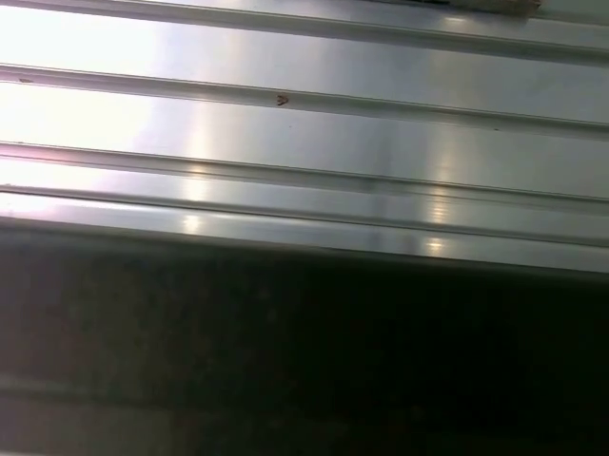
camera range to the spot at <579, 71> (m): 0.201
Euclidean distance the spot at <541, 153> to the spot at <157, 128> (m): 0.204
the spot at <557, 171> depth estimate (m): 0.200
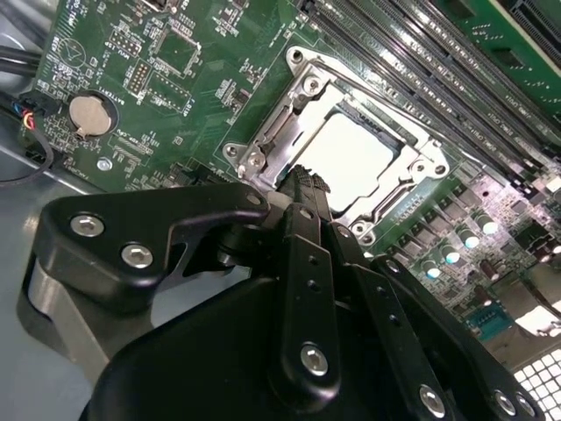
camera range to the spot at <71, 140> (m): 0.180
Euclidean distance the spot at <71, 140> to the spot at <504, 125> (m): 0.219
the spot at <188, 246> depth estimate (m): 0.092
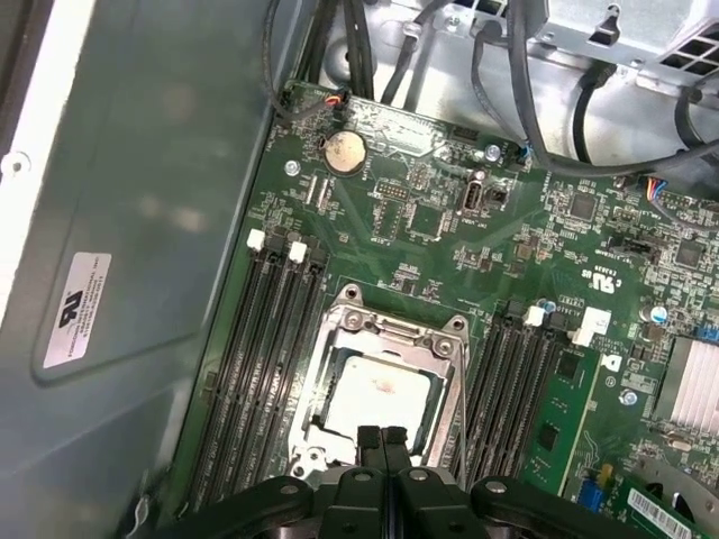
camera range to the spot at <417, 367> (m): 0.217
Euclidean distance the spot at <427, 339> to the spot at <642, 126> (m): 0.163
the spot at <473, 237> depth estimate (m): 0.223
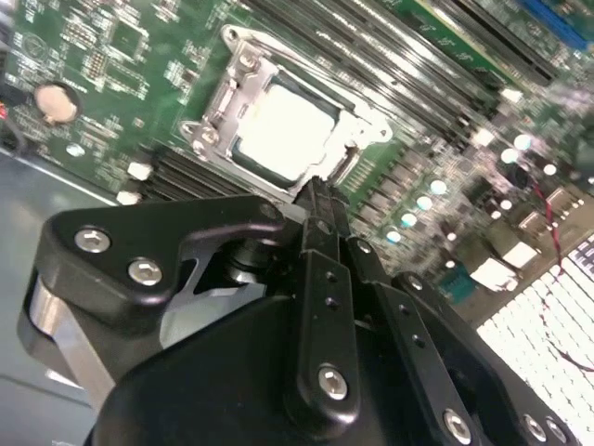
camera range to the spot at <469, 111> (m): 0.193
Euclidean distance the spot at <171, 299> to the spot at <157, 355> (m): 0.011
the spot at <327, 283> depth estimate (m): 0.088
